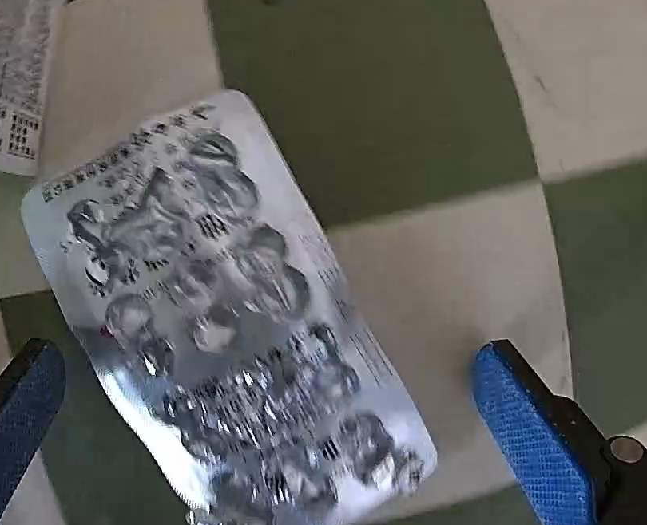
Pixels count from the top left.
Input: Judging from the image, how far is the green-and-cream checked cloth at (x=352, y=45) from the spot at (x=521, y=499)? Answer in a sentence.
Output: My estimate is 13.0 cm.
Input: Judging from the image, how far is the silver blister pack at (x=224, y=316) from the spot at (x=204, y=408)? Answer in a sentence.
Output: My estimate is 2.2 cm.
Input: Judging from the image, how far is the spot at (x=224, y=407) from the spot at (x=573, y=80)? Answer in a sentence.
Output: My estimate is 12.0 cm.
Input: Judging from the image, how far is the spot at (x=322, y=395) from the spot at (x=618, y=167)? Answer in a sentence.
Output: My estimate is 9.7 cm.
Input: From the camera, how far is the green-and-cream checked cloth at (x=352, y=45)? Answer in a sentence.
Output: It's 11.1 cm away.
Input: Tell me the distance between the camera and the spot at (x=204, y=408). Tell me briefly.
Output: 10.6 cm from the camera.
